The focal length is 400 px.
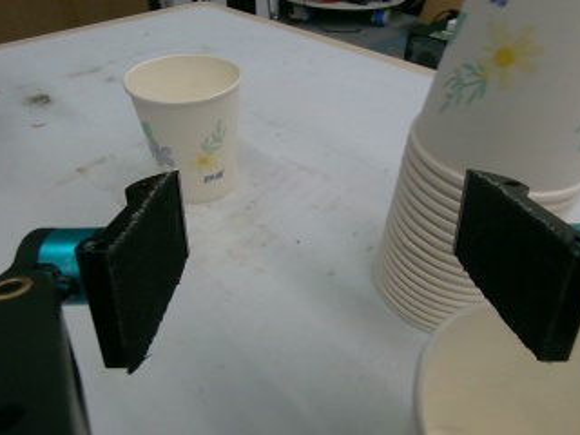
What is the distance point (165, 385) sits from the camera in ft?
0.588

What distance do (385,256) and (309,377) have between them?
0.072 m

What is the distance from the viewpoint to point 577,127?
0.414 ft

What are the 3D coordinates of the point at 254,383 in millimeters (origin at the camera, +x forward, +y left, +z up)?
(181, 16, -76)

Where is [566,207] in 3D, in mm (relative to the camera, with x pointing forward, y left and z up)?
(148, -104, 4)

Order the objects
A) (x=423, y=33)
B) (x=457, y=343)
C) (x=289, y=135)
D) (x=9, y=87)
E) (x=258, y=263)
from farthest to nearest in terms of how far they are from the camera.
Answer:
(x=423, y=33), (x=9, y=87), (x=289, y=135), (x=258, y=263), (x=457, y=343)

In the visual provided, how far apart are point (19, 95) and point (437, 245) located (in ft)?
1.401

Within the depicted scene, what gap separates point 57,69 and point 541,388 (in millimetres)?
517

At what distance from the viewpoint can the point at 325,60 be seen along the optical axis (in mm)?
481

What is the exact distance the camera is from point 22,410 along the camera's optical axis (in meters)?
0.046

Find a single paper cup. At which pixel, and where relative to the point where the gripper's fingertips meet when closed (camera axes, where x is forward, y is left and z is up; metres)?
(187, 124), offset (0.121, 0.069, 0.062)

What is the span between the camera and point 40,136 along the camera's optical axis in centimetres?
33.5

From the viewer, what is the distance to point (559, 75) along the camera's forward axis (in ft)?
0.383

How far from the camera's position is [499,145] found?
134 millimetres

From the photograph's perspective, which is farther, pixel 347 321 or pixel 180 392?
pixel 347 321

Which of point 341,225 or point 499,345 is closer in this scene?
point 499,345

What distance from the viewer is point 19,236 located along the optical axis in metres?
0.246

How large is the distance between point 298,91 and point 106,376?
1.060 feet
